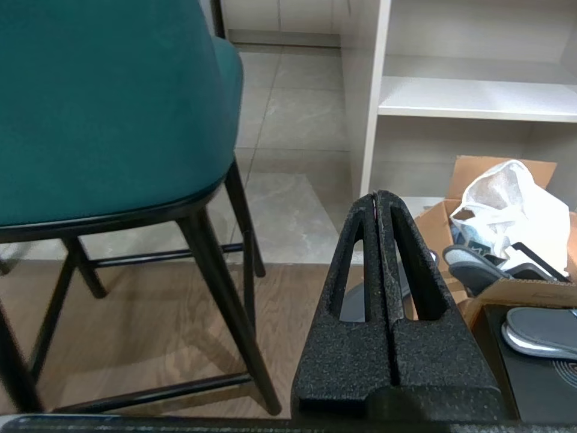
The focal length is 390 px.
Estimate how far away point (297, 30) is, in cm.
241.5
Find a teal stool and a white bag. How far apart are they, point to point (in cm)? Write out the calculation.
Teal stool: pixel (101, 79), depth ~ 28.4 cm
White bag: pixel (520, 214), depth ~ 84.9 cm
Offset in the image plane ~ 57.5 cm
Depth offset = 84.9 - 28.4 = 56.5 cm
Total distance = sqrt(offset in the image plane**2 + depth offset**2) = sqrt(57.5**2 + 56.5**2) = 80.6 cm
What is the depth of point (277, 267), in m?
1.08
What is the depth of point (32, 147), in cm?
30.4
